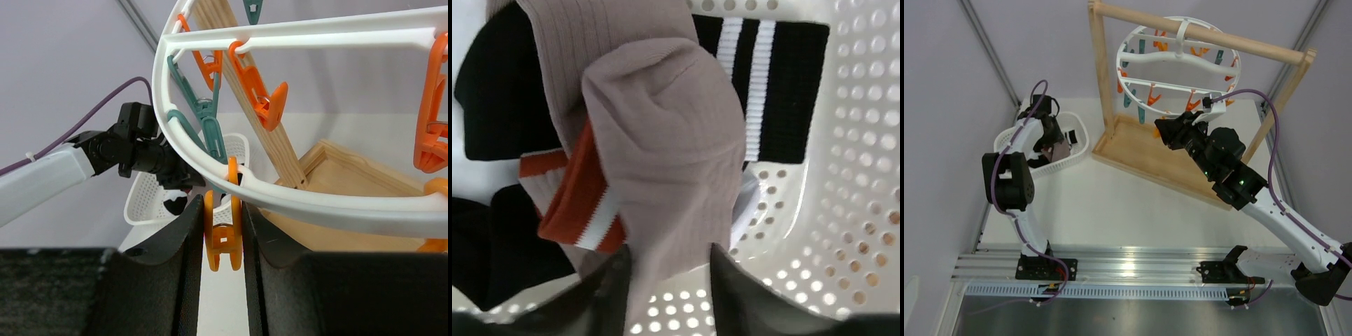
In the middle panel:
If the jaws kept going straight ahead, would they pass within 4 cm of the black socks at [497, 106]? No
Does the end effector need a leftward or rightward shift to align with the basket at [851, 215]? Right
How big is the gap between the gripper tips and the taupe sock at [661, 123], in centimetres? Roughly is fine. About 5 cm
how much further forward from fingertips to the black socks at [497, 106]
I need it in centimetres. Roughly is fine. About 6 cm
